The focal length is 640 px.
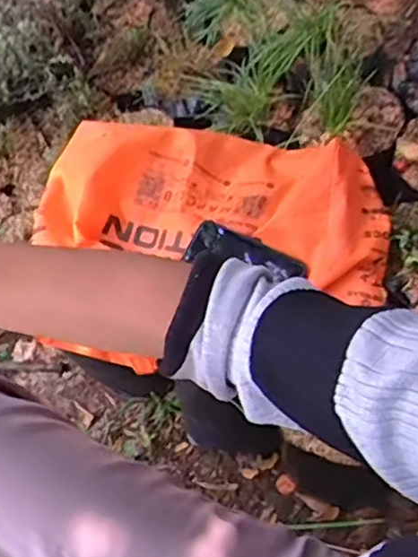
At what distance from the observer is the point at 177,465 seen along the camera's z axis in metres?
0.870

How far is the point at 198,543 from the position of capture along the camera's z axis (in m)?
0.487

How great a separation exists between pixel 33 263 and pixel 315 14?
0.792m

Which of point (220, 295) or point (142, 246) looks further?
point (142, 246)

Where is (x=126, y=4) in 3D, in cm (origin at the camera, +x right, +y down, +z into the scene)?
(-15.3, -49.6, 121.4)

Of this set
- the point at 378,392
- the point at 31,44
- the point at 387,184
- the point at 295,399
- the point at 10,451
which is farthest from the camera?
the point at 31,44

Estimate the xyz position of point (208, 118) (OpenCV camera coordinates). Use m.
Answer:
(-0.002, -0.241, 1.010)

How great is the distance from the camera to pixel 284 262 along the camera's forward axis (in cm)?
79.6

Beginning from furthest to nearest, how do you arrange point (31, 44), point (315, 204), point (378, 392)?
point (31, 44) > point (315, 204) > point (378, 392)

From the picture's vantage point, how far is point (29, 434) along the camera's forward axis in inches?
18.65

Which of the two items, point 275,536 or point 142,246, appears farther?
point 142,246

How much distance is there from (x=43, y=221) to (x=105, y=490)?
478 mm

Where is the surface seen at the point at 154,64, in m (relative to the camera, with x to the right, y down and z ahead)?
(-0.090, -0.347, 1.082)

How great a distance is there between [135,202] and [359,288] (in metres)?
0.315

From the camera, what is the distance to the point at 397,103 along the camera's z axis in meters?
0.944

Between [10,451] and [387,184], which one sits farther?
[387,184]

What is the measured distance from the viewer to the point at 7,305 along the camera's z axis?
38.6 cm

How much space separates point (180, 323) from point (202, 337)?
0.054 feet

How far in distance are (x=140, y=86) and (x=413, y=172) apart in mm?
470

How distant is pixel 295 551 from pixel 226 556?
74 millimetres

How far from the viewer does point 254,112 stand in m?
0.993

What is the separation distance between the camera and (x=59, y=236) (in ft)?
2.811

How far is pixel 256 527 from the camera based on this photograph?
0.531 metres
